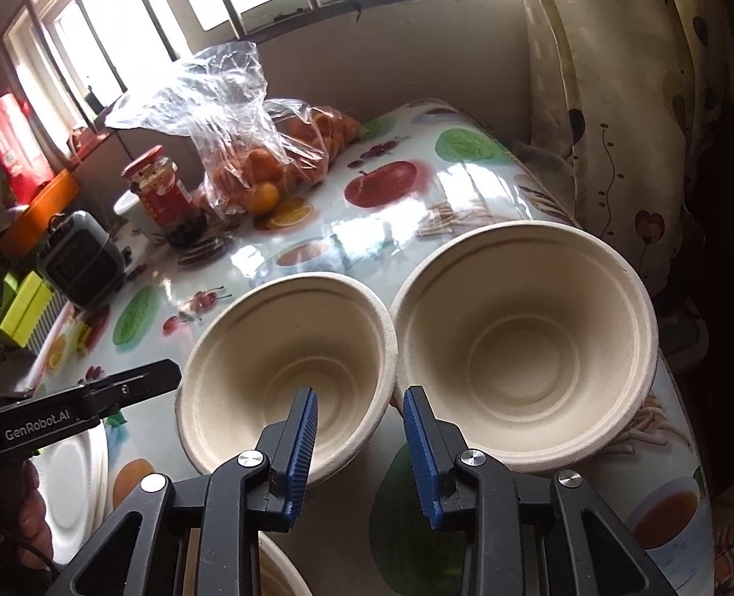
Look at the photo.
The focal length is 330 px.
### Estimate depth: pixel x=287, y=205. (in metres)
around 0.368 metres

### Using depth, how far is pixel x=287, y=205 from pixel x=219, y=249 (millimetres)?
around 95 millimetres

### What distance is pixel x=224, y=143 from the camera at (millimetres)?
around 341 millimetres

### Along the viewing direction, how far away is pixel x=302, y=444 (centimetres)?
around 8.8 centimetres

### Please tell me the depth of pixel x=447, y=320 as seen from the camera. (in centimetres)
around 17.7 centimetres

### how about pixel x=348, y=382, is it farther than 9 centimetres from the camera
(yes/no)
yes

